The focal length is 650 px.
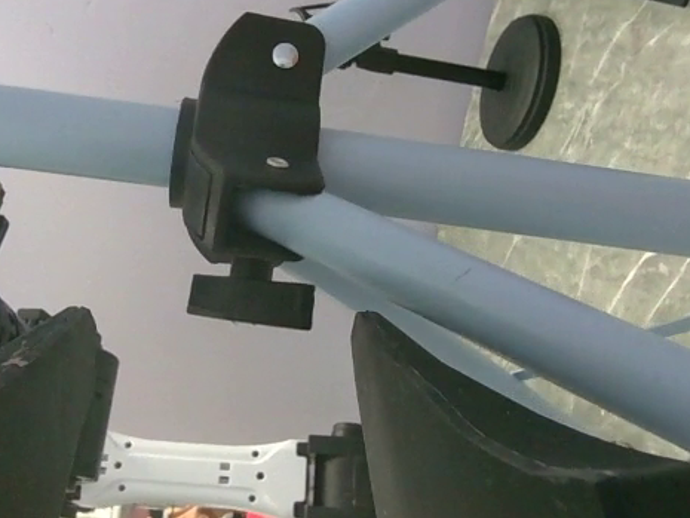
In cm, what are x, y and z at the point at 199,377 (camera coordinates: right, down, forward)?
(-18.9, 15.3, 81.8)

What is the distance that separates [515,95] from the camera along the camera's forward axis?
1.838 ft

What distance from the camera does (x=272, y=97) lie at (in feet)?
0.453

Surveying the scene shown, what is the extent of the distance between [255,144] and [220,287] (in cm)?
3.4

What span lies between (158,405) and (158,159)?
29.39 inches

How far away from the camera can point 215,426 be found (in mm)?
848

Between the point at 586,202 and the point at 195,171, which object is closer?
the point at 195,171

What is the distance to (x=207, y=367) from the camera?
0.814 m

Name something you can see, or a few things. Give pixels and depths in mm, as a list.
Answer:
- black tripod hub [248,134]: 131 mm

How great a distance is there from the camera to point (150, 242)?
0.743 m

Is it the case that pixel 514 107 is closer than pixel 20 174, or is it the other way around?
pixel 514 107

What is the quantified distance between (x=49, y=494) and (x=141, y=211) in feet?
2.154

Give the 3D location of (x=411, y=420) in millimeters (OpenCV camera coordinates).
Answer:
(9, 23, 96)

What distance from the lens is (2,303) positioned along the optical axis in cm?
23.1

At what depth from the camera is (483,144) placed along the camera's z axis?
65.9 cm

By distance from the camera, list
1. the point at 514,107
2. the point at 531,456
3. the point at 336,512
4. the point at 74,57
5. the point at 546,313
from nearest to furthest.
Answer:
the point at 531,456 → the point at 546,313 → the point at 336,512 → the point at 514,107 → the point at 74,57

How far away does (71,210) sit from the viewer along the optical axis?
71.3 cm

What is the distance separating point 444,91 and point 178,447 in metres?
0.472
